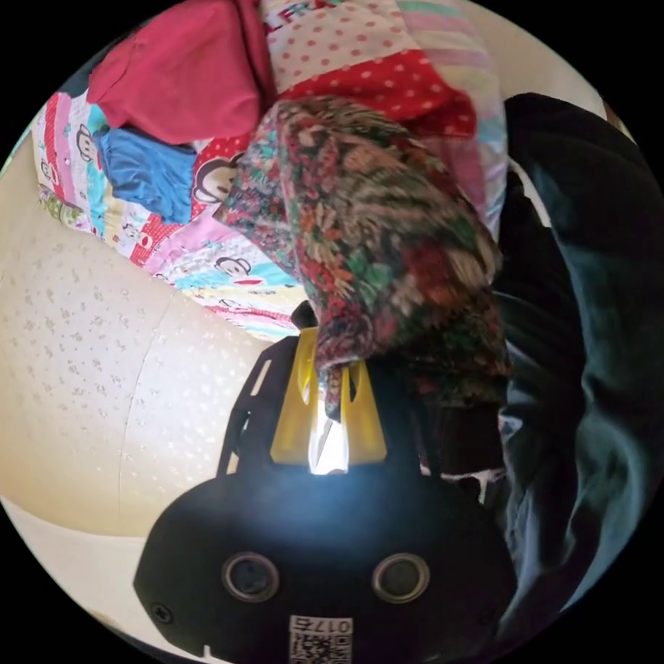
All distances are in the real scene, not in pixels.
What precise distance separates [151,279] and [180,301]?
0.238 m

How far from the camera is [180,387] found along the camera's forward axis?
113.9 cm

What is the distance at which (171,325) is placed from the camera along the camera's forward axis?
1.049 meters

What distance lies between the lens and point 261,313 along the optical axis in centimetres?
94.7

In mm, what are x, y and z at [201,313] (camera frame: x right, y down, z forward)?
(-883, -133, 1219)

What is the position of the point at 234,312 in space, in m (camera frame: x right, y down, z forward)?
(-0.550, -0.113, 1.075)

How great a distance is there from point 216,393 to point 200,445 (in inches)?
19.06

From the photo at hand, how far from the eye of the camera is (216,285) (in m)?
0.749

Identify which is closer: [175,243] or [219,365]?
[175,243]

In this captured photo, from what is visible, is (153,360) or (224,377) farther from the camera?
(224,377)

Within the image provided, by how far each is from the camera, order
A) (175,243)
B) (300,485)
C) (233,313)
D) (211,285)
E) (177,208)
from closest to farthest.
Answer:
1. (300,485)
2. (177,208)
3. (175,243)
4. (211,285)
5. (233,313)

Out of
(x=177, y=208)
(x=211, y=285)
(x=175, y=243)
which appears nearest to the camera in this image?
(x=177, y=208)

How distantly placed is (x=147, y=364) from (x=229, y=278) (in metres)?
0.928

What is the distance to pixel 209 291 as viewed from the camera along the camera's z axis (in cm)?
85.4

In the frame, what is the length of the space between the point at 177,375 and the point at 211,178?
1.331 metres

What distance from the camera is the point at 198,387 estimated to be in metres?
1.260

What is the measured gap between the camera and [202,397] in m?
1.298

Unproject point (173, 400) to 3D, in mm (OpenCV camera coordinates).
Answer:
(-1083, 459, 1100)

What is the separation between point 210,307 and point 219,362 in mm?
455

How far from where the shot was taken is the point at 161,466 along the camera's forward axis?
992mm

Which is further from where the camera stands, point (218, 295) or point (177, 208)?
point (218, 295)

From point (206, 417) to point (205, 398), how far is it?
0.162m

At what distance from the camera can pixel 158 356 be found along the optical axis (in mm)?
993
